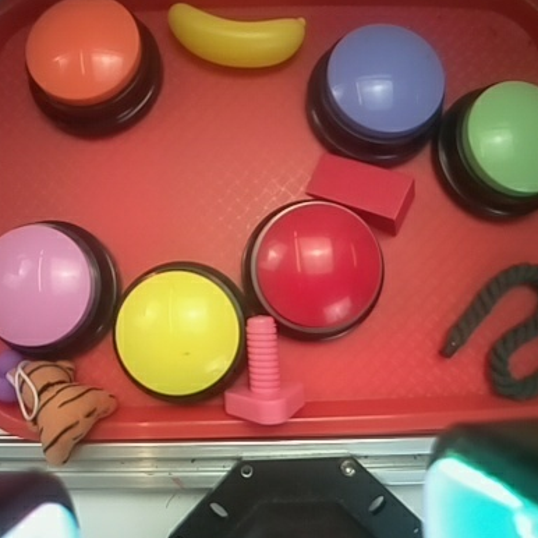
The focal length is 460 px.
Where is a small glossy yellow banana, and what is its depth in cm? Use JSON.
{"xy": [236, 35], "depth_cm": 27.7}
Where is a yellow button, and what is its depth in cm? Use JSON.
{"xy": [179, 329], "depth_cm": 26.2}
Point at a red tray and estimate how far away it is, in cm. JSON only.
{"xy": [212, 160], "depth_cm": 29.3}
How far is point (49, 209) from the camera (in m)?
0.290
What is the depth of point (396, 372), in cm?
29.3
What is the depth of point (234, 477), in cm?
28.0
